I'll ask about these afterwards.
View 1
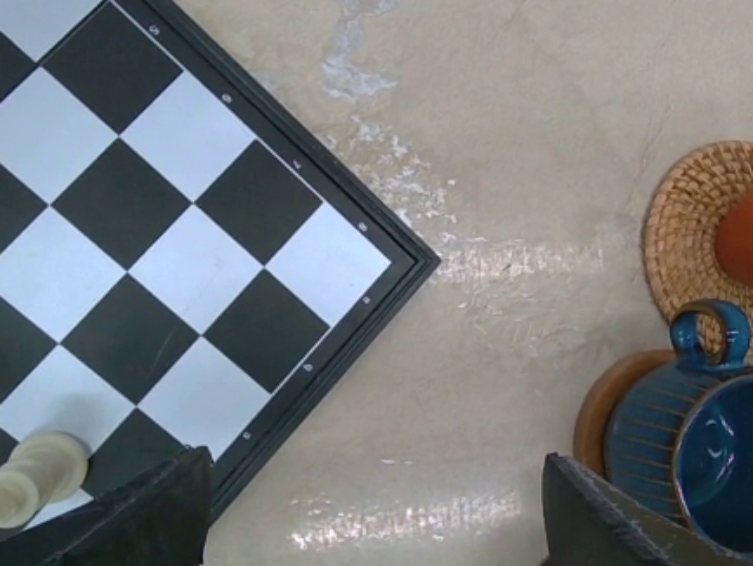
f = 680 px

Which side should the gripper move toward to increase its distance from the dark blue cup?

left

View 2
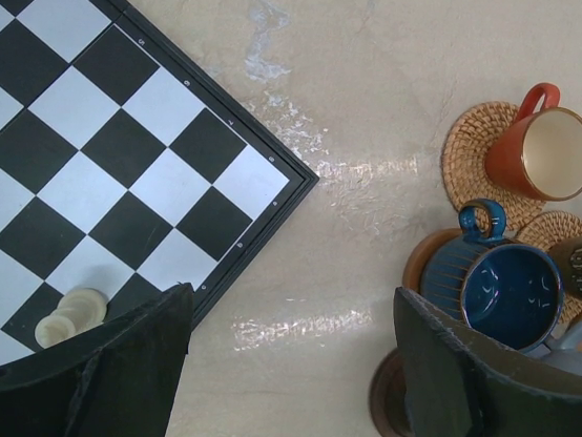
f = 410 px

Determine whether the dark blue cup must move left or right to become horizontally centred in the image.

left

